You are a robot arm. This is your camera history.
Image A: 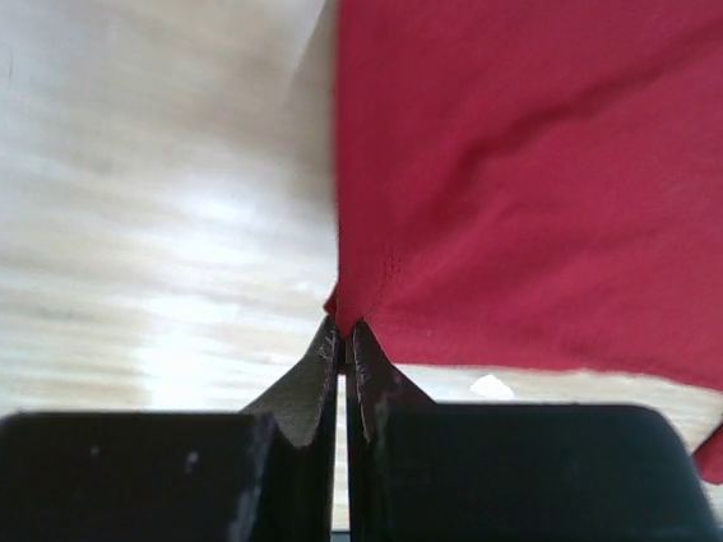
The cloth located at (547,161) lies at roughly 21 cm from the camera.
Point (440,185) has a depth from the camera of 20 cm.
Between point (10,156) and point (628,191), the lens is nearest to point (10,156).
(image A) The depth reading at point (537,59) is 18 cm.
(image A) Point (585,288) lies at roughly 25 cm from the camera.
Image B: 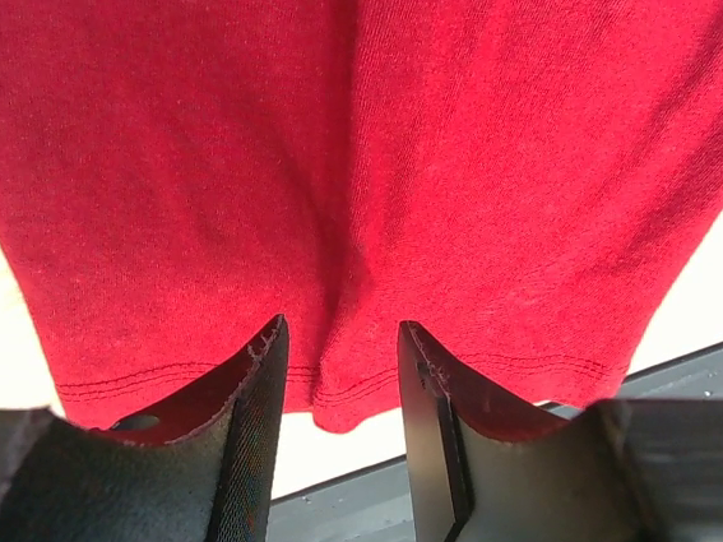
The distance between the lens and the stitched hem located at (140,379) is 18 cm.
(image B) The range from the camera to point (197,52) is 12 cm.
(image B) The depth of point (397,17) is 12 cm.
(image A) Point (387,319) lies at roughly 22 cm from the camera.
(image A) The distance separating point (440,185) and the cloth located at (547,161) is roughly 5 cm.
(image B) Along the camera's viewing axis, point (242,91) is 12 cm out.
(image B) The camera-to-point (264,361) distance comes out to 11 cm.
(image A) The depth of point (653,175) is 22 cm.
